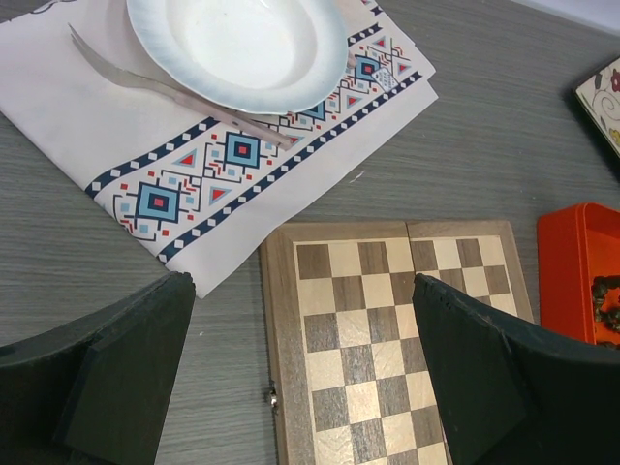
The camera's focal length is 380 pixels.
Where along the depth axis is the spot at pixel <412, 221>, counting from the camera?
15.0 inches.
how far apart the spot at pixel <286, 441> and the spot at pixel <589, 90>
25.3 inches.
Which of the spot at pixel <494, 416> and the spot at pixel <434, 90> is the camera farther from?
The spot at pixel <434, 90>.
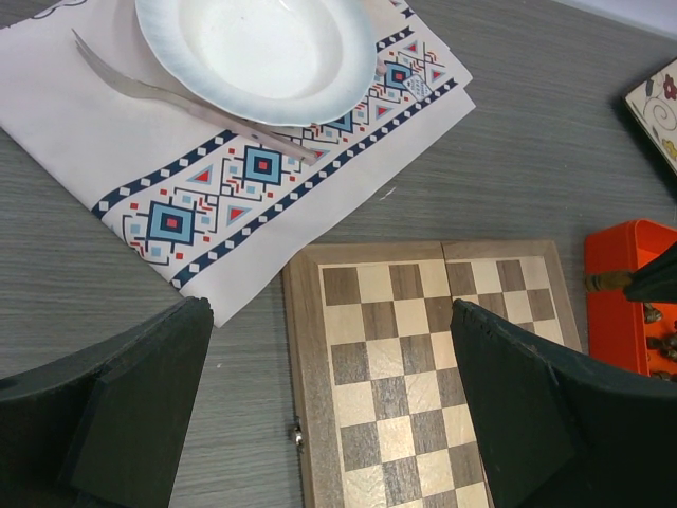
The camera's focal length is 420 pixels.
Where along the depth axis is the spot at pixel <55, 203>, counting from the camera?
11.9 inches.
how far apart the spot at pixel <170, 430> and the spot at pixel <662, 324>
22.4 inches.
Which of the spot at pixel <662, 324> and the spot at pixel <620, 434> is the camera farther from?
The spot at pixel <662, 324>.
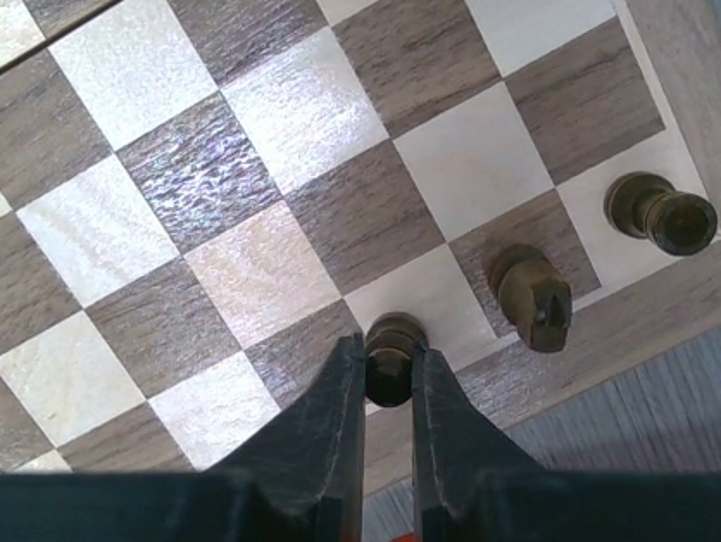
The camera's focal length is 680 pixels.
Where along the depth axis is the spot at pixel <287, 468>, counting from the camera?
3.1 inches.
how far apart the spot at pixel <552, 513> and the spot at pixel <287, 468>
2.0 inches.
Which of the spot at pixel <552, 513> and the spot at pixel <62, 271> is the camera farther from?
The spot at pixel <62, 271>.
